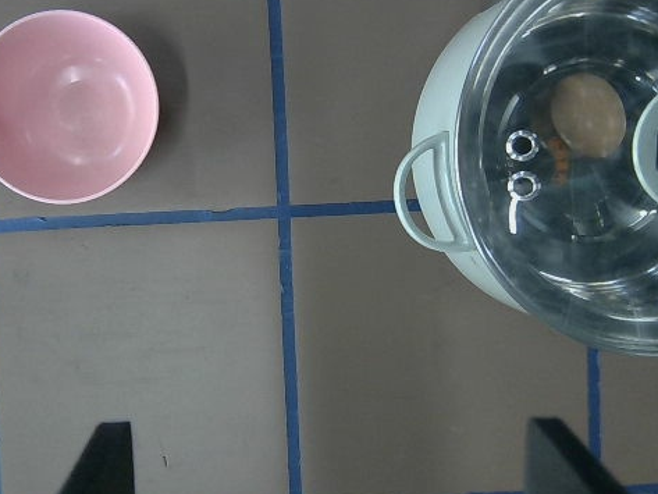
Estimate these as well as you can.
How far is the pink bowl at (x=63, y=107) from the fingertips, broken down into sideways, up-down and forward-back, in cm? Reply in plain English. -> The fingertips will meet the pink bowl after a gripper-frame move of 17.6 cm to the left, 9.6 cm up and 34.8 cm forward.
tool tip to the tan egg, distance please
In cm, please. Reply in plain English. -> The tan egg is located 34.6 cm from the end effector's fingertips.
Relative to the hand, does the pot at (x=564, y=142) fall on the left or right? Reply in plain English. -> With respect to the fingers, the pot is located on the right.
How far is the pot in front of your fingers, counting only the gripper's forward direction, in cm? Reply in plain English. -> To be level with the pot, the gripper must still advance 28.3 cm.
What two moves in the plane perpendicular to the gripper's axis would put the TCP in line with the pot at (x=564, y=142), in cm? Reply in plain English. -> The sideways and vertical offset from the gripper's axis to the pot at (x=564, y=142) is 18.3 cm to the right and 7.0 cm up.
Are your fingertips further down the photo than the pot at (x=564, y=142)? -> Yes.
